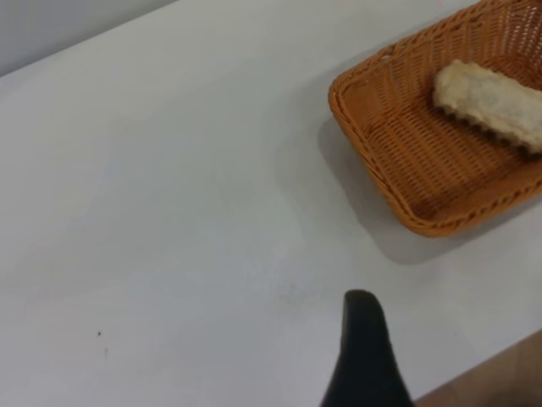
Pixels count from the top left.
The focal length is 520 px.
3D dist pixel (325, 175) to pixel (312, 166) (inches) = 0.7
pixel (464, 358) observed depth (inches) = 19.0
camera depth of pixel (312, 166) (inches) = 22.9
line length pixel (324, 148) to pixel (423, 158) (inches) = 4.3
which farther pixel (52, 66) or pixel (325, 175) = pixel (52, 66)
